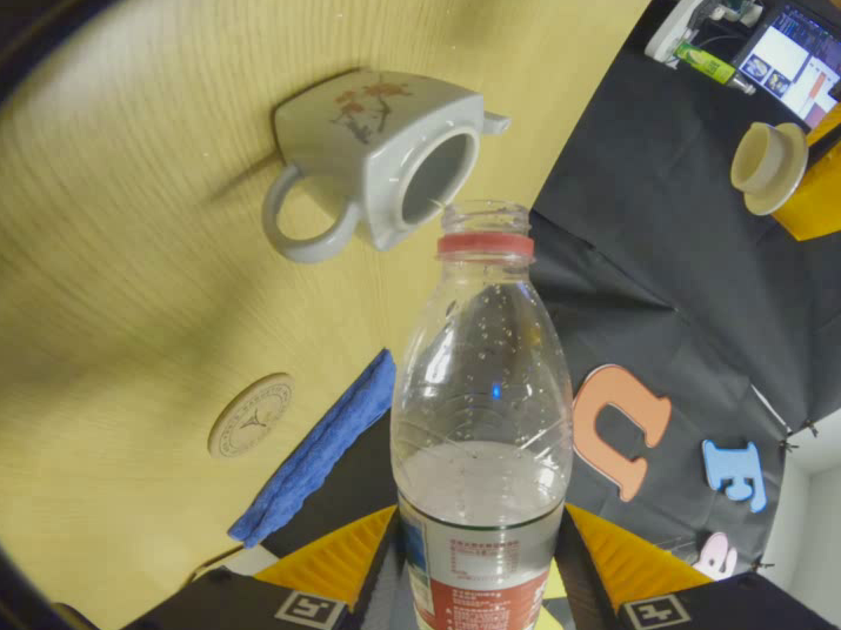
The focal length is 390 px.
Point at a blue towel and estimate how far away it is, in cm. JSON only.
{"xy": [281, 490], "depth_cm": 39.6}
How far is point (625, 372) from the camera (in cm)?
78.9
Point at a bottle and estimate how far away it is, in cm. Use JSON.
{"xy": [480, 416], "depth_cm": 10.6}
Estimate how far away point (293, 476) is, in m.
0.405
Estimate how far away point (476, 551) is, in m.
0.109
